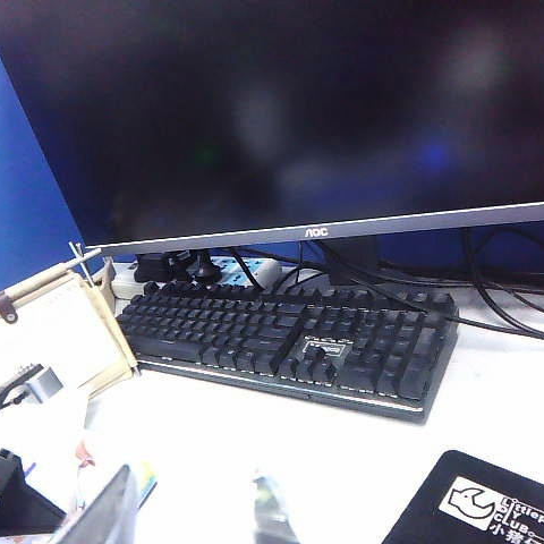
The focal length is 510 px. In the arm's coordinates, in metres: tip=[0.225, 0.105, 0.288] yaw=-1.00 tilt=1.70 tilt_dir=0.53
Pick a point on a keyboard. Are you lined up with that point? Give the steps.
Keyboard: pixel (305, 346)
Going straight down, the gripper lands: below the picture
Error right in the picture ≈ 0.010 m
Error up in the picture ≈ 0.377 m
Picture right, in the arm's axes = (cos(yaw), sin(yaw)) = (cos(-1.00), sin(-1.00)) = (0.540, -0.841)
Picture up, in the arm's axes = (-sin(yaw), cos(yaw)) = (0.841, 0.540)
Move = error right · picture right + error up · picture up = 0.010 · (0.540, -0.841) + 0.377 · (0.841, 0.540) = (0.322, 0.195) m
Target = tip + move = (0.225, 0.105) + (0.322, 0.195) = (0.547, 0.300) m
Distance to move = √(0.322² + 0.195²) = 0.376 m
Lined up (within 0.02 m)? 0.376 ≥ 0.02, so no
